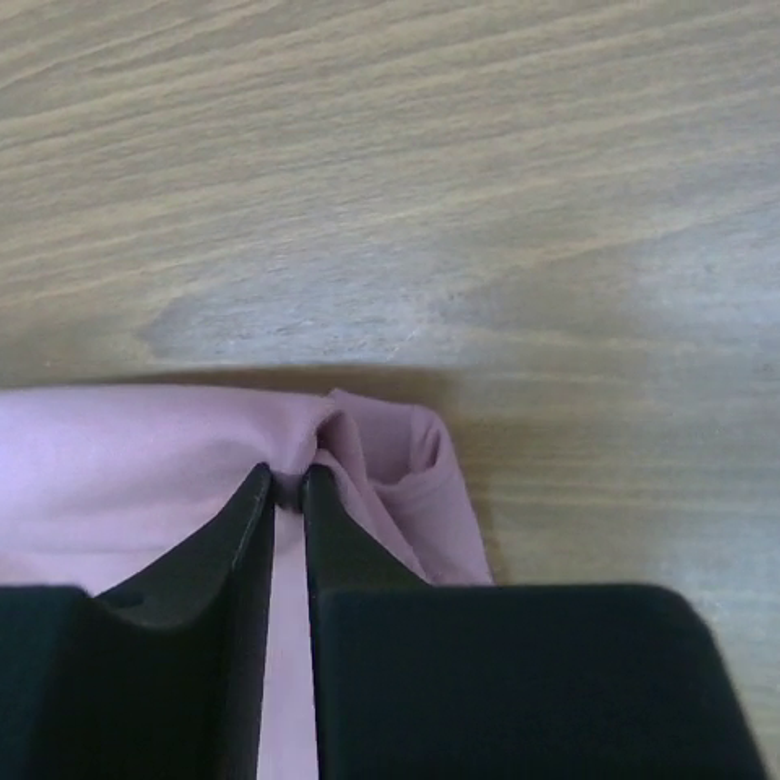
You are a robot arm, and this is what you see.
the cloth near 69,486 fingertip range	9.5 centimetres
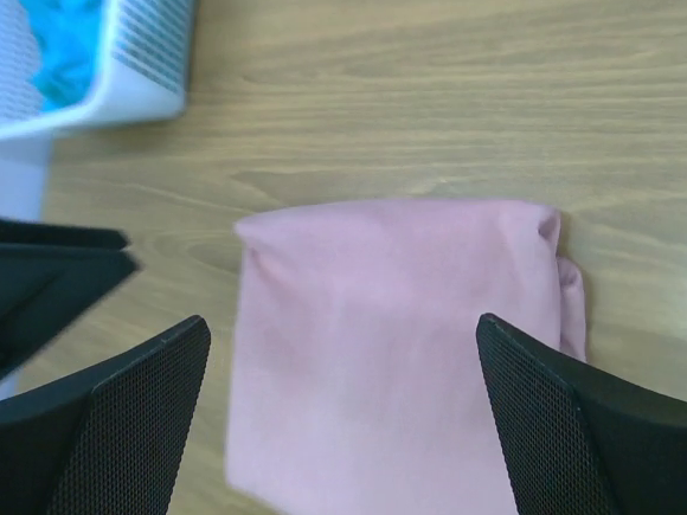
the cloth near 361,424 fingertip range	18.5 centimetres
